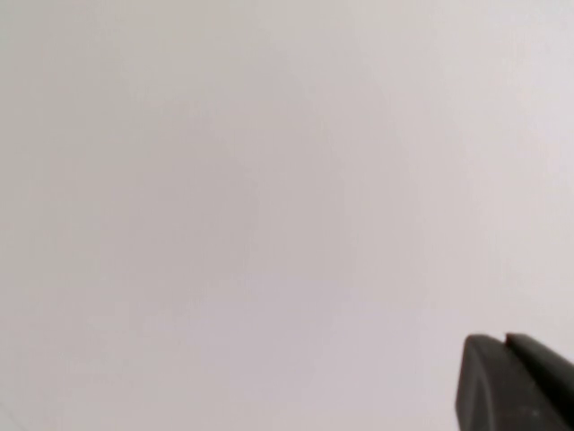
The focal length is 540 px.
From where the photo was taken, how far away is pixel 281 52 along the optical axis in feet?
1.508

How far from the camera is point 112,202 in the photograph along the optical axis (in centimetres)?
49.4

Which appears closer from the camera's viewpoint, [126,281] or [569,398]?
[569,398]

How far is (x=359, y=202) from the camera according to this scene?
0.475 meters

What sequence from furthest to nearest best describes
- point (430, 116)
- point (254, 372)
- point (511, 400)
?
point (254, 372) → point (430, 116) → point (511, 400)

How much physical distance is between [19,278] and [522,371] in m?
0.509

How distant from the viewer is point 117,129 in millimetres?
482

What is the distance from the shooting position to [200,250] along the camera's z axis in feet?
1.620

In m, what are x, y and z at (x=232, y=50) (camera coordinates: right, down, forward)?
(-0.040, -0.145, 0.462)

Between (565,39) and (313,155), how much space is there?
22.2 centimetres

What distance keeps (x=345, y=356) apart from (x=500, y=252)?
164 mm

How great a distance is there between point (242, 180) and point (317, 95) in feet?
0.322

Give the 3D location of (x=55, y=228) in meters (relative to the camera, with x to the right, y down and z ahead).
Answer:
(-0.207, 0.006, 0.503)

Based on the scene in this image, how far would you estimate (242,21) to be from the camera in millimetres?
457

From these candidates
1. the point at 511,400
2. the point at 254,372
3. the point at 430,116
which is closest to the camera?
the point at 511,400

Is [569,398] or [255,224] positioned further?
[255,224]

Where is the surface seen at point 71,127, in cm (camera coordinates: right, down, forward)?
(-18.5, -8.3, 48.5)

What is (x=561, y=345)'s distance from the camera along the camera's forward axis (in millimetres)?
480

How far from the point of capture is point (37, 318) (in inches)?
20.46

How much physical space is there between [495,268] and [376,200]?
119mm

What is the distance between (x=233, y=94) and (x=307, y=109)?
0.065 metres

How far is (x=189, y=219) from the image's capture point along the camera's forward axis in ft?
1.607
